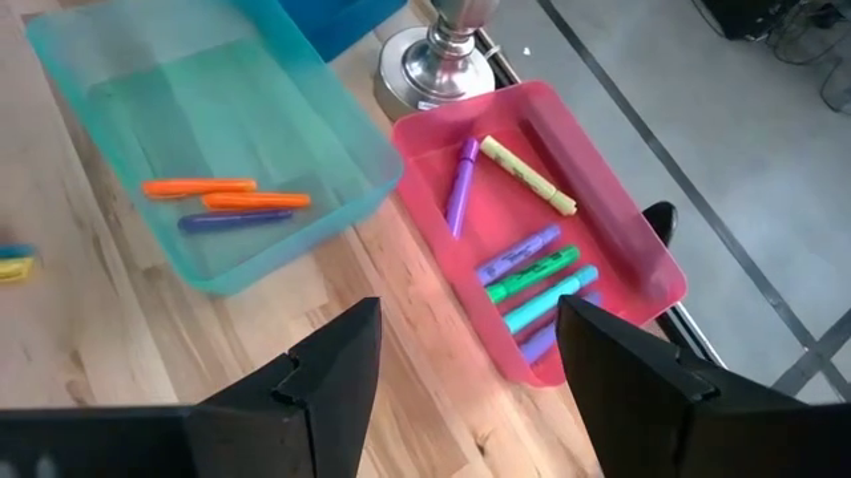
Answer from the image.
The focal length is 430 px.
For this frame, decide whether the end effector is aligned with the yellow plastic marker at pixel (492,148) to within 0.9 inches. Reply YES or NO. Answer: NO.
the pink plastic bin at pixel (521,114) less than 7 inches from the end effector fingertips
Reply YES or NO. Answer: NO.
Advance the TCP 10 inches along its approach direction: would it remain short of the yellow plastic marker at pixel (492,148)? Reply YES or NO. Answer: YES.
Tell me the sideways distance I'd have to cover to line up with the blue marker at pixel (529,311). Answer: The left/right gap between the gripper fingers and the blue marker at pixel (529,311) measures 3.0 inches to the right.
Give the depth of the blue marker at pixel (529,311) relative to the camera. Answer: Judging by eye, the blue marker at pixel (529,311) is 15.2 inches from the camera.
